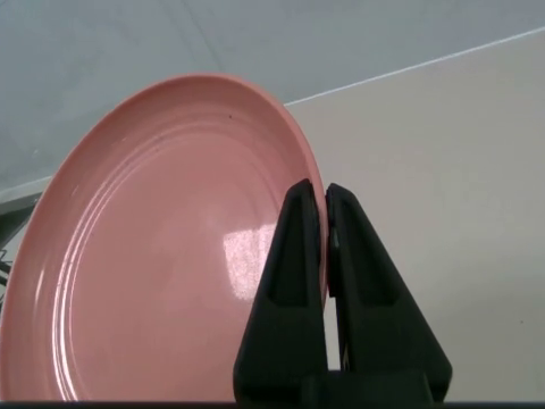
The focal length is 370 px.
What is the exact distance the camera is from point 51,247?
181 millimetres

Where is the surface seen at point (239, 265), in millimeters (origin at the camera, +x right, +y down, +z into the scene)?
(-12, 23, 141)

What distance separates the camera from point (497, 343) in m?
0.270

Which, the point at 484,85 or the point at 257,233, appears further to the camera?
the point at 484,85

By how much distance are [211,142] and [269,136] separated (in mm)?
34

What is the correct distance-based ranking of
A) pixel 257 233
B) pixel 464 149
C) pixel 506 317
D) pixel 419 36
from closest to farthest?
pixel 257 233
pixel 506 317
pixel 464 149
pixel 419 36

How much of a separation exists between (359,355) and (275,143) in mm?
88

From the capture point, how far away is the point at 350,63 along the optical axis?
66.8cm

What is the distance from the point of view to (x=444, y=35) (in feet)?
1.932

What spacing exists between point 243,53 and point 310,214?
2.233 ft

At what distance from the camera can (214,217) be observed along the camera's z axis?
0.154 m

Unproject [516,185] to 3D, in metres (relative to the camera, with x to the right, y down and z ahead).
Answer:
(0.249, -0.019, 0.363)

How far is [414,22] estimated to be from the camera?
1.918 ft

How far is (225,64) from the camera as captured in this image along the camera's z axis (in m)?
0.740

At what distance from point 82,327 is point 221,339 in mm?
72

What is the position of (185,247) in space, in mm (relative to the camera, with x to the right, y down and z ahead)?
(-36, 18, 157)

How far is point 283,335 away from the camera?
71 mm

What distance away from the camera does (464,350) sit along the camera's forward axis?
0.914ft

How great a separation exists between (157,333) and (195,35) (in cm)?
68.1

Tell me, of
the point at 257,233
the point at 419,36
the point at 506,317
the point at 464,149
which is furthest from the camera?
the point at 419,36

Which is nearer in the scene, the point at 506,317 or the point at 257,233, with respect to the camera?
the point at 257,233

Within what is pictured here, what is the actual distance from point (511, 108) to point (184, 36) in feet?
1.896

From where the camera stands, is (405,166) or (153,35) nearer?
(405,166)
